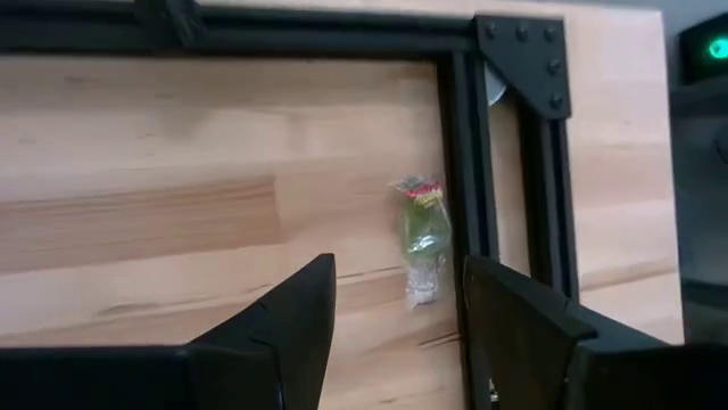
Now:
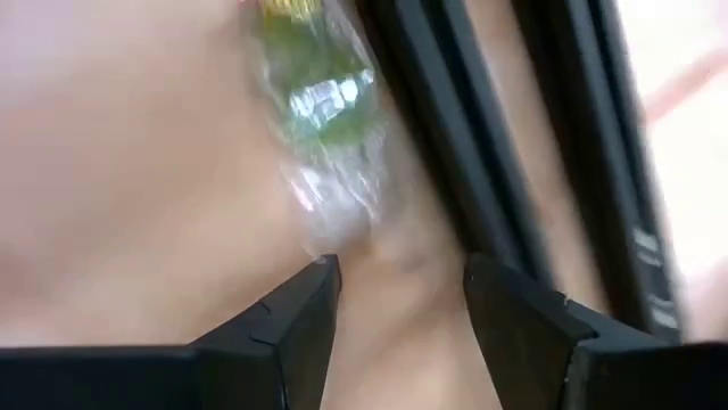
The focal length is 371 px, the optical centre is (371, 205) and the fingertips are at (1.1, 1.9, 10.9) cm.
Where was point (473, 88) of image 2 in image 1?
[488, 240]
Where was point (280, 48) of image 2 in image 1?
[413, 216]
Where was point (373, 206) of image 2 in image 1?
[435, 288]
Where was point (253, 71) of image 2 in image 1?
[397, 222]
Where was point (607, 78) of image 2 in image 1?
[560, 249]
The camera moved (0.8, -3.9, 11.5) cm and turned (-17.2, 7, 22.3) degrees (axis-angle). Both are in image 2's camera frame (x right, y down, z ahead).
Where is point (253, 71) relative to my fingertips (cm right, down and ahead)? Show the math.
Match in image 1: (397, 222)
Lens distortion: small
Corrected for the turn = (397, 222) rotated by (17.2, -7, -22.3) degrees = (335, 109)
Disparity in x = 335 - 253 = 82 px
Pixels from centre = 335 - 371 = -36 px
Depth = (focal length · move right - pixels from centre · move ahead) / disparity = (371 · 0.8 - (-36) · 11.5) / 82 = (296.8 - (-414)) / 82 = 710.8 / 82 = 8.7 cm
Right of the camera = (x - centre x) · depth / focal length = (253 - 371) · 8.7 / 371 = -2.8 cm
Down from the camera = (y - centre y) · depth / focal length = (71 - 205) · 8.7 / 371 = -3.1 cm
Offset = (right, down, depth) - fingertips = (-2.8, -3.1, 8.7) - (1.1, 1.9, 10.9) = (-3.9, -5.0, -2.2) cm
Between the fingers? no
